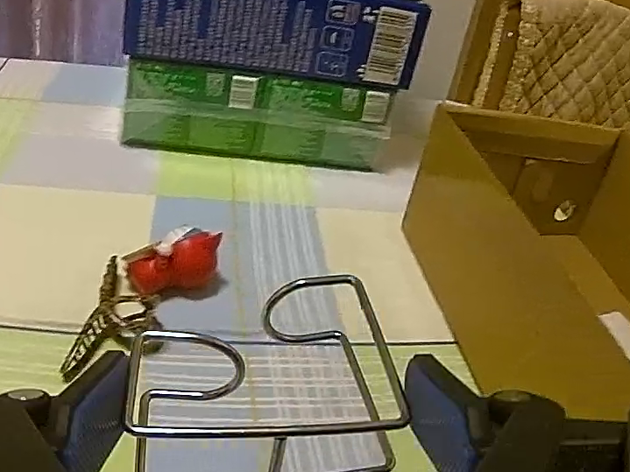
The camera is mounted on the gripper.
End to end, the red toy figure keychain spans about 0.067 m.
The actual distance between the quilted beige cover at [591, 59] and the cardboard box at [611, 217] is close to 0.340 m.
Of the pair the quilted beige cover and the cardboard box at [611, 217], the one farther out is the quilted beige cover.
